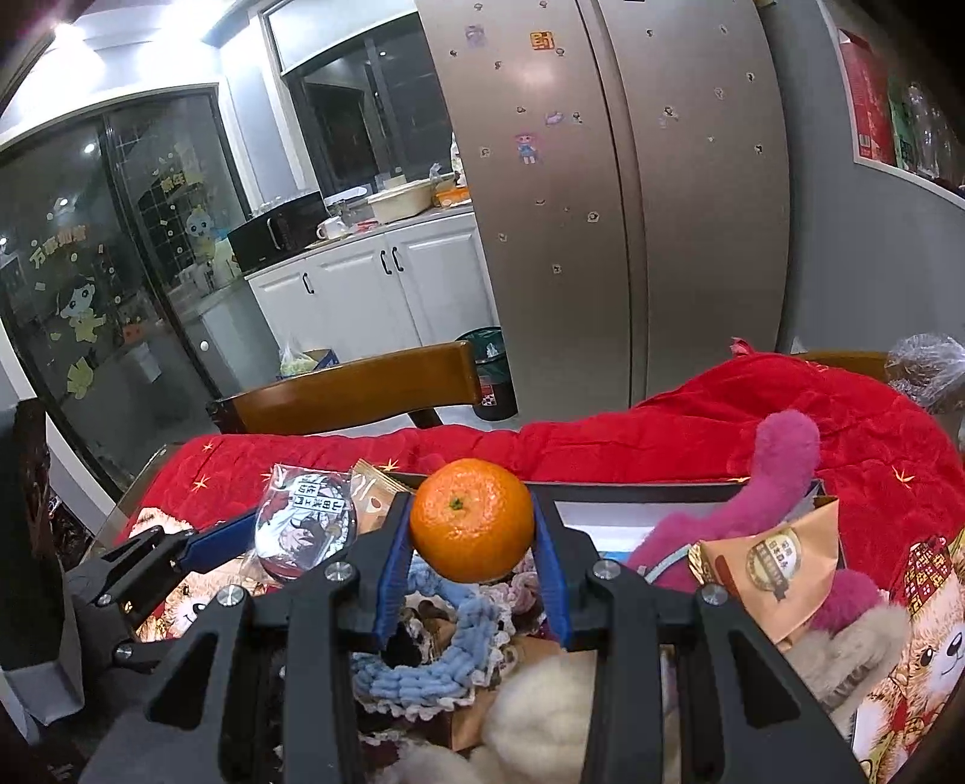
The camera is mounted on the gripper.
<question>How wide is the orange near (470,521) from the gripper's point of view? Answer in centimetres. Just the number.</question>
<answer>3.5</answer>
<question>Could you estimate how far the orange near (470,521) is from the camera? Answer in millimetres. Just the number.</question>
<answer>95</answer>
